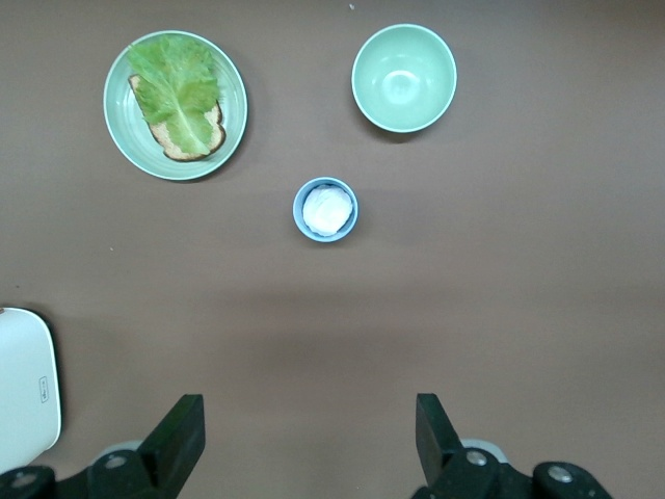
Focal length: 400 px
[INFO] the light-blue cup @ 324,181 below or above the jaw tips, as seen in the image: above
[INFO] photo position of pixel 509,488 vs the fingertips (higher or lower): lower
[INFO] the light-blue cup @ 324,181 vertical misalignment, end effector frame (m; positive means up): 0.12
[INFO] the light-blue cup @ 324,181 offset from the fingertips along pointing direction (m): 0.35
